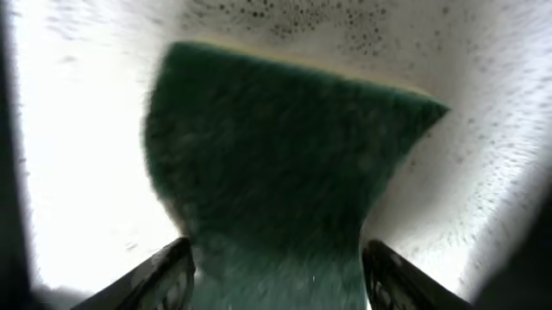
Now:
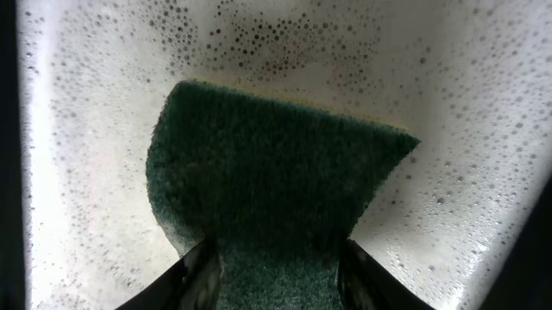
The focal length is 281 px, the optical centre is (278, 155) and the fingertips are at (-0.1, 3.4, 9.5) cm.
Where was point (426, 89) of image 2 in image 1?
[447, 44]
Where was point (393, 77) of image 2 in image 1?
[411, 34]
